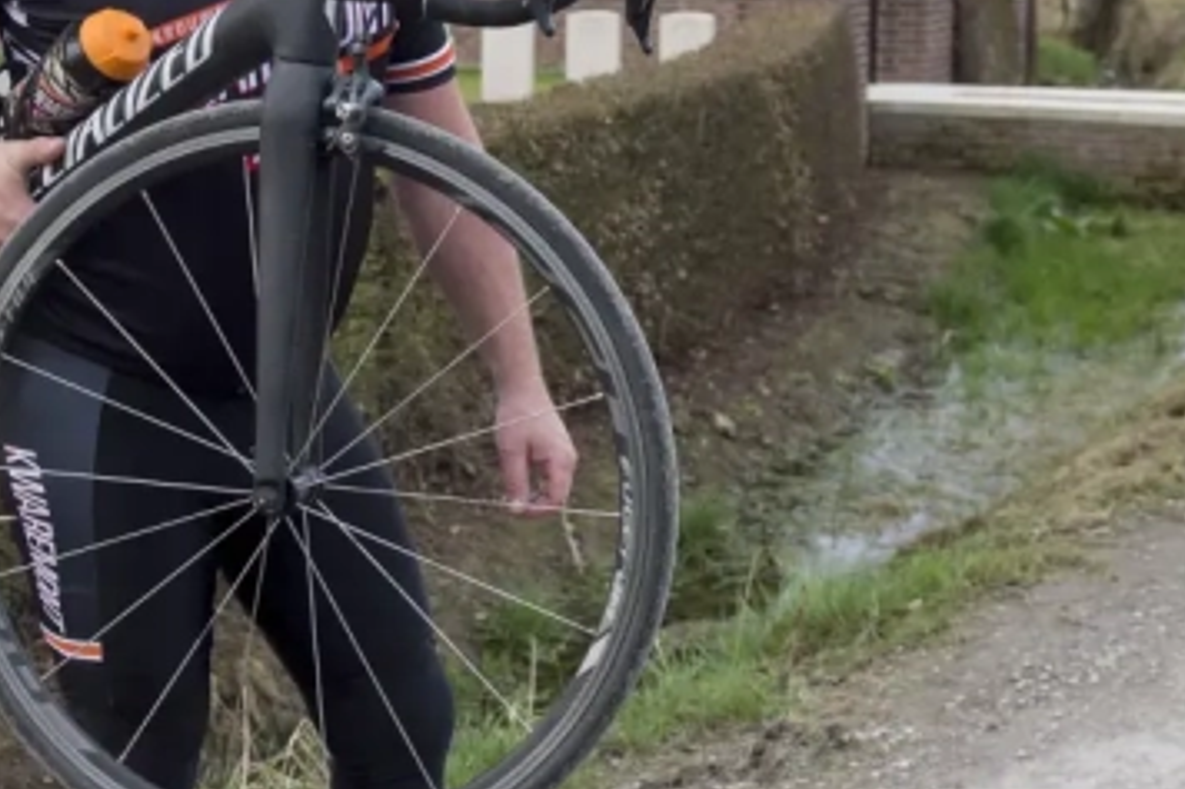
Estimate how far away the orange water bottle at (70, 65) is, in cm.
255.3
